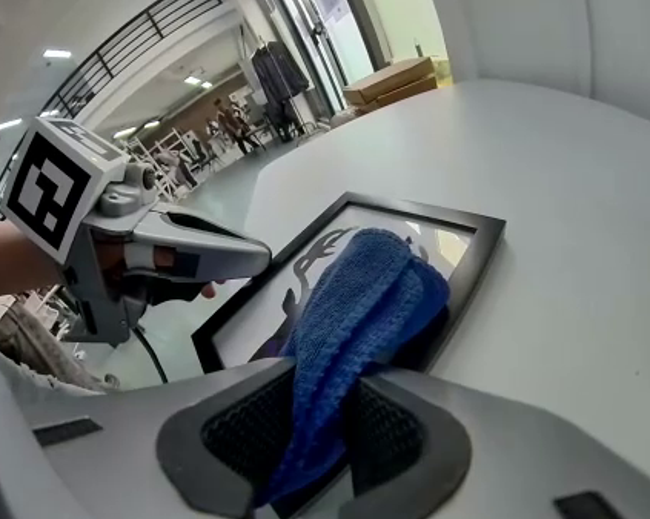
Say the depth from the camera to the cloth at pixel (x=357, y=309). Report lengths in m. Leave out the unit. 0.098
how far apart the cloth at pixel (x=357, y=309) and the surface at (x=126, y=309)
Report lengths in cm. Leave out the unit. 16.8
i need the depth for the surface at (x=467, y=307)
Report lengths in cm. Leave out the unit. 11.8
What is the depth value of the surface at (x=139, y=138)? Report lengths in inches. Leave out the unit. 150.1
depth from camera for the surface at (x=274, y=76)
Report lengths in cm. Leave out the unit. 222.2
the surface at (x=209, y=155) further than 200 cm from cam Yes.
